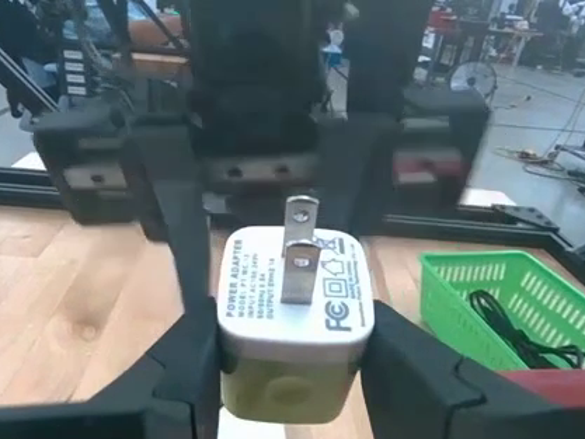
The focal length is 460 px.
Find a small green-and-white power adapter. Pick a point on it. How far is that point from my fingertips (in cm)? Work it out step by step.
Where the fingertips would meet: pixel (300, 328), depth ≈ 10.9 cm
Small green-and-white power adapter: pixel (292, 330), depth ≈ 8.8 cm
Forward = object depth - fingertip depth = 8.8 - 10.9 = -2.1 cm
Right of the fingertips ≈ -0.4 cm
Down from the fingertips ≈ -0.3 cm
Straight-line distance = √(forward² + right² + down²) = √((-2.1)² + (-0.4)² + (-0.3)²) = 2.2 cm
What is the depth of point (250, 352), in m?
0.090
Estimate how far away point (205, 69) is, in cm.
17.8
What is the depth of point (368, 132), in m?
0.175
